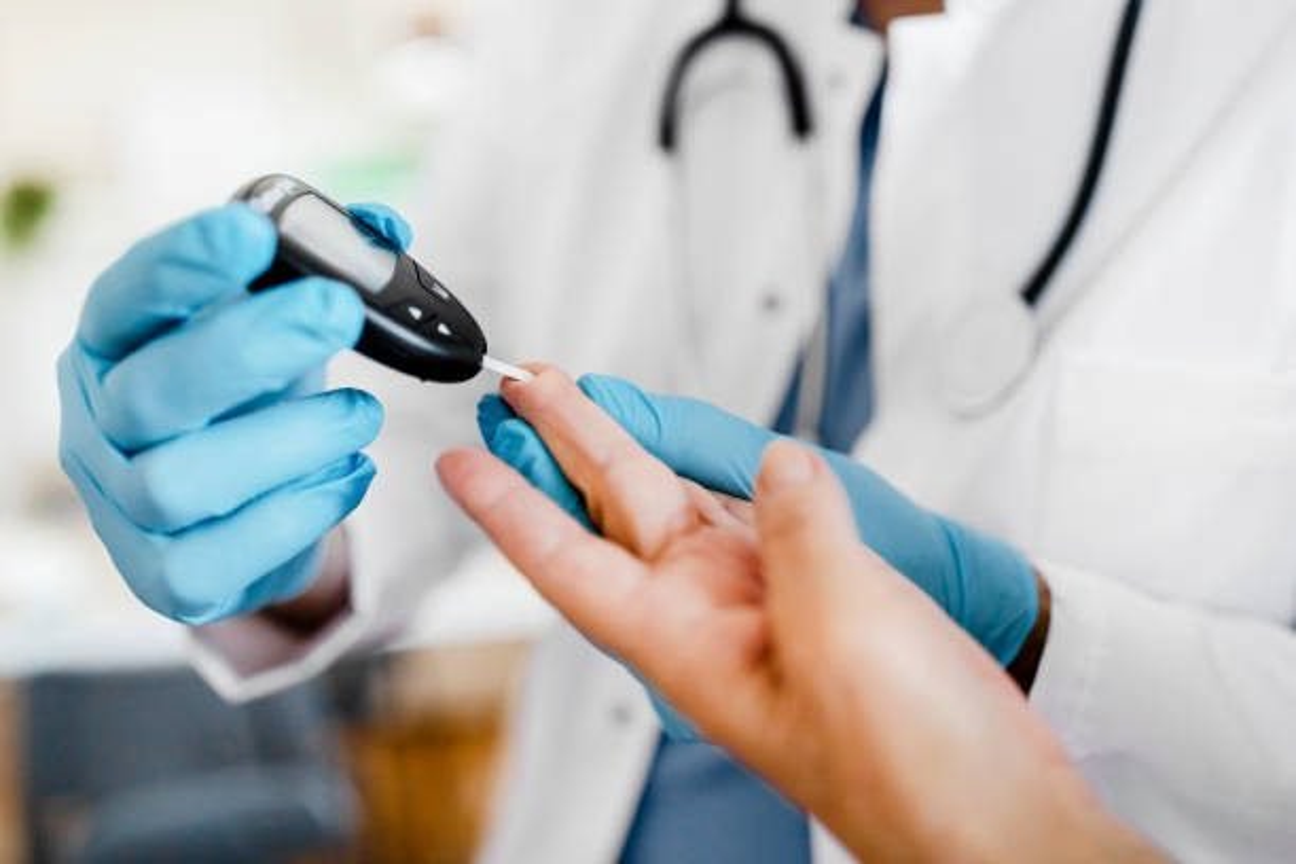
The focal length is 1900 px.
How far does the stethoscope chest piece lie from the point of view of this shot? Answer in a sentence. I'd say 664 mm.
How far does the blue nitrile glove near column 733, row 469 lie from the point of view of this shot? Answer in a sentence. I'd say 590 mm.
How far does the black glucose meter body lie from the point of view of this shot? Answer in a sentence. I'd say 555 mm.
